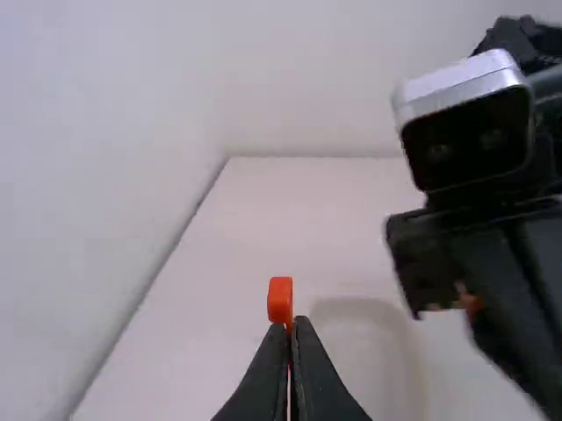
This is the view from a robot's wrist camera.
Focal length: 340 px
The distance from the surface at (325, 69) to the surface at (422, 160) is 0.759 meters.
The distance from the camera to the surface at (4, 302) exceeds that to the surface at (445, 95) by 0.216 meters.
The camera's distance to the surface at (325, 69) is greater than its distance to the surface at (422, 160) by 0.686 meters.
